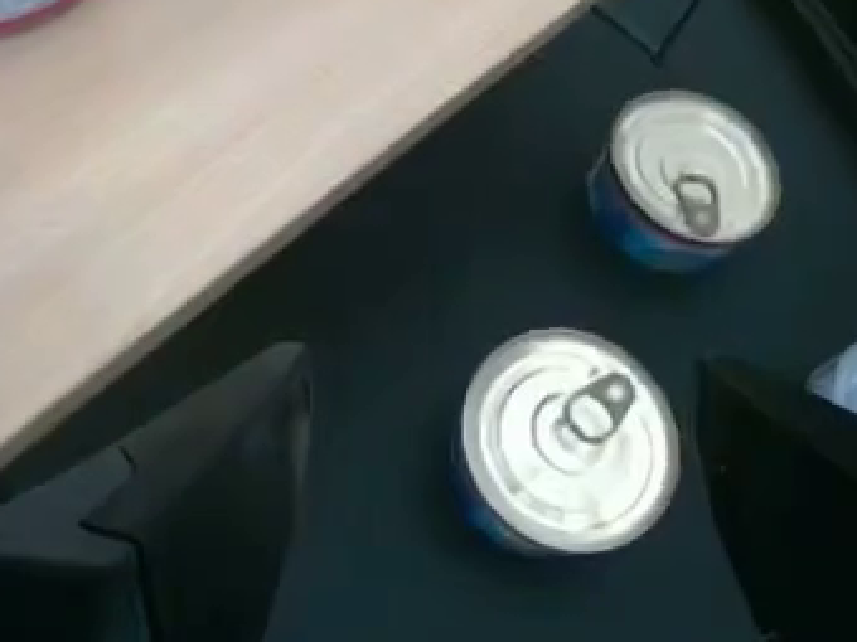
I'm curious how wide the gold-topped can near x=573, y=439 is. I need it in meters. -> ~0.085 m.
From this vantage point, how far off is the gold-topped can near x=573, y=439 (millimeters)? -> ~312 mm.
